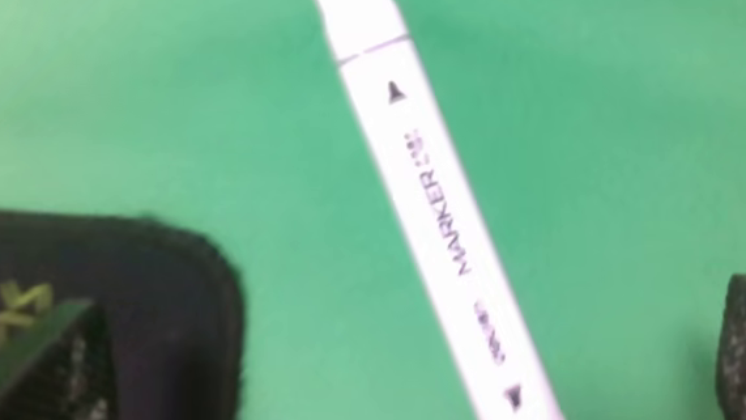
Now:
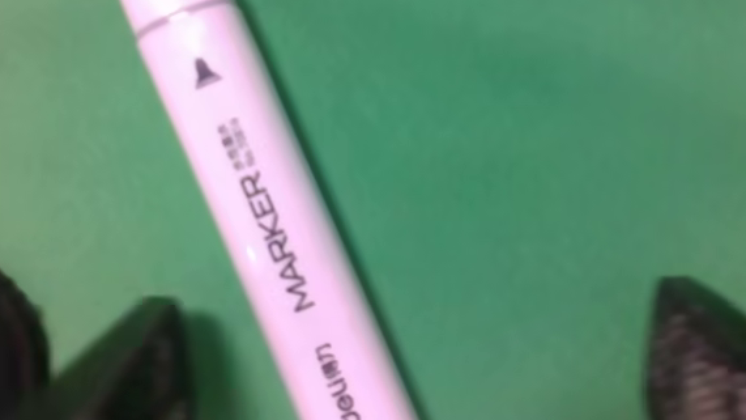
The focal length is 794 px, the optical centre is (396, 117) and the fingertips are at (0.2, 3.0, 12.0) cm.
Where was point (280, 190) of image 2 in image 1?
[448, 183]
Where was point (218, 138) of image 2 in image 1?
[404, 142]
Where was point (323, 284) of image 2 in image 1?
[478, 255]
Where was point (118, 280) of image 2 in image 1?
[304, 249]
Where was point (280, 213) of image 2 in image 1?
[447, 201]
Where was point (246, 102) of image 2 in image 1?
[424, 116]
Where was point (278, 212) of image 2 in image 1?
[447, 200]
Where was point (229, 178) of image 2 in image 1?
[411, 173]
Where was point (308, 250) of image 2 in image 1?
[467, 229]
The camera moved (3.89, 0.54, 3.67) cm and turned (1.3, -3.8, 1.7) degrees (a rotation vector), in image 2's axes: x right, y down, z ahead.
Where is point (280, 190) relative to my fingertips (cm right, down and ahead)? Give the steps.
Match in image 1: (448, 183)
Lens distortion: small
Without the rotation = (448, 183) rotated by (-1.3, 3.8, -1.7) degrees = (504, 199)
Shift in x = 504 - 280 = 224 px
Pixels from centre = 504 - 396 = 108 px
Depth = (focal length * move right - pixels from centre * move ahead) / shift = (794 * 3.89 - 108 * 3.67) / 224 = (3088.66 - 396.36) / 224 = 2692.3 / 224 = 12.0 cm
Right of the camera = (x - centre x) * depth / focal length = (280 - 396) * 12.0 / 794 = -1.8 cm
Down from the camera = (y - centre y) * depth / focal length = (190 - 117) * 12.0 / 794 = 1.1 cm
From the fingertips = (right, down, depth) - fingertips = (-1.8, 1.1, 12.0) - (0.2, 3.0, 12.0) = (-2.0, -1.9, 0.0) cm
Between the fingers? maybe
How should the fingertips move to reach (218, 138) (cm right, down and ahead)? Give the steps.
Match in image 1: (404, 142)
Lens distortion: small
Without the rotation = (404, 142) rotated by (-1.3, 3.8, -1.7) degrees = (458, 159)
Shift in x = 458 - 218 = 240 px
Pixels from centre = 458 - 396 = 62 px
Depth = (focal length * move right - pixels from centre * move ahead) / shift = (794 * 3.89 - 62 * 3.67) / 240 = (3088.66 - 227.54) / 240 = 2861.12 / 240 = 11.9 cm
Right of the camera = (x - centre x) * depth / focal length = (218 - 396) * 11.9 / 794 = -2.7 cm
Down from the camera = (y - centre y) * depth / focal length = (138 - 117) * 11.9 / 794 = 0.3 cm
From the fingertips = (right, down, depth) - fingertips = (-2.7, 0.3, 11.9) - (0.2, 3.0, 12.0) = (-2.9, -2.7, -0.1) cm
Between the fingers? no
